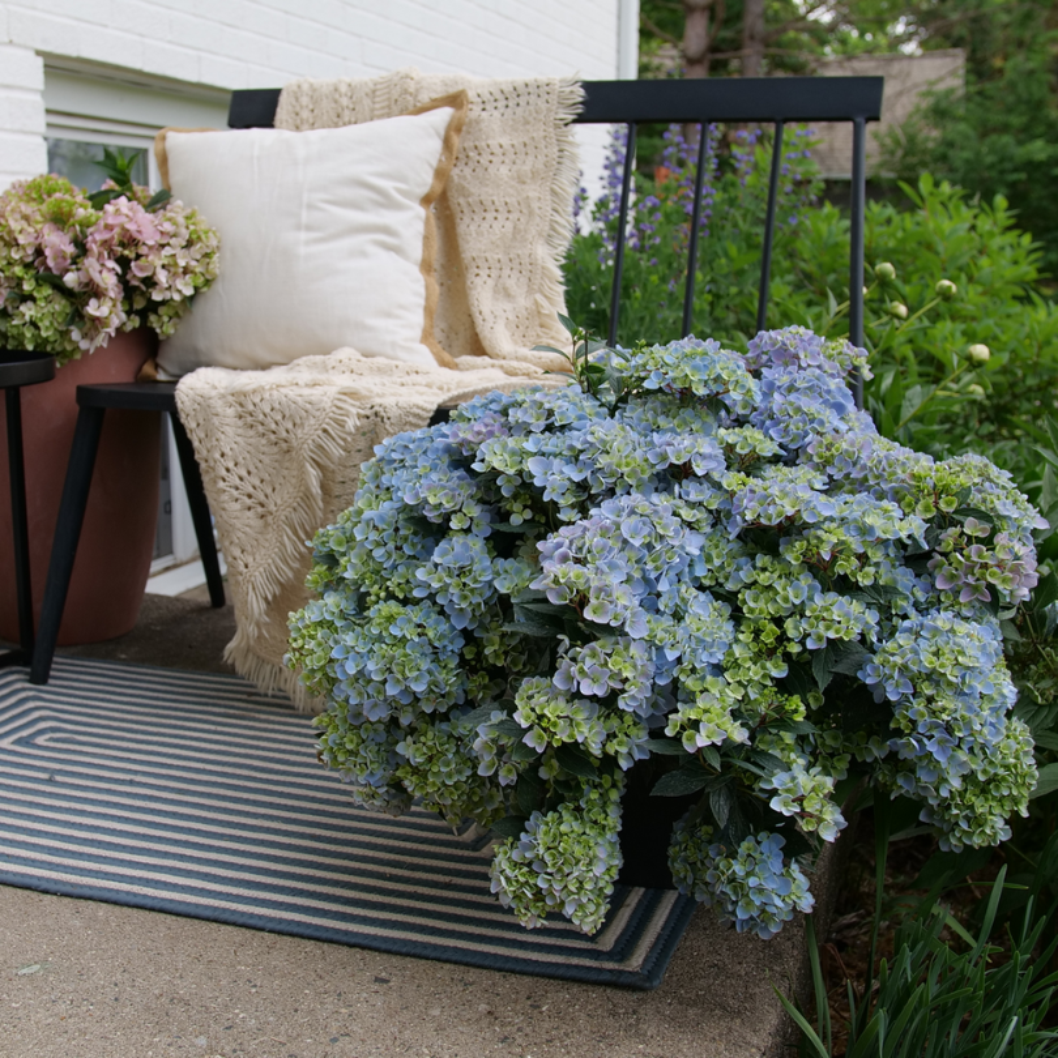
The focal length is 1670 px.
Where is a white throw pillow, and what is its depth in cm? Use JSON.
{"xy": [315, 239], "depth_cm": 261.8}
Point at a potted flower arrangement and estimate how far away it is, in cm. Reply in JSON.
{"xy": [670, 626], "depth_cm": 171.8}
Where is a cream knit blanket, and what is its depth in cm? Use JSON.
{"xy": [370, 400], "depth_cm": 233.1}
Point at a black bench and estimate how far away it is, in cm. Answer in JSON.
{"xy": [598, 110], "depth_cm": 276.4}
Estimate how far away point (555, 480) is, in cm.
180.0
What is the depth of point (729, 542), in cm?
180.2
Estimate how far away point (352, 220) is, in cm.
263.6
